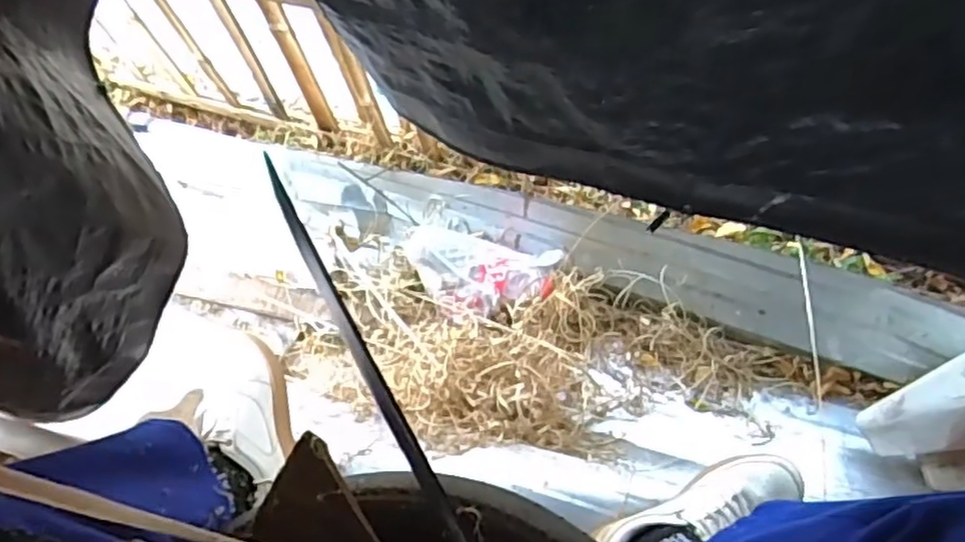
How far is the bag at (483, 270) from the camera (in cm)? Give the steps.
Edge pixels: (404, 254), (552, 283)
Real size ≈ 23.1 cm
Size in pixels = √((552 − 404)² + (283 − 254)²) = 151 px
Focal length ≈ 680 px
Depth = focal length × real size ÷ size in pixels = 680 × 23.1 ÷ 151 = 104.0 cm
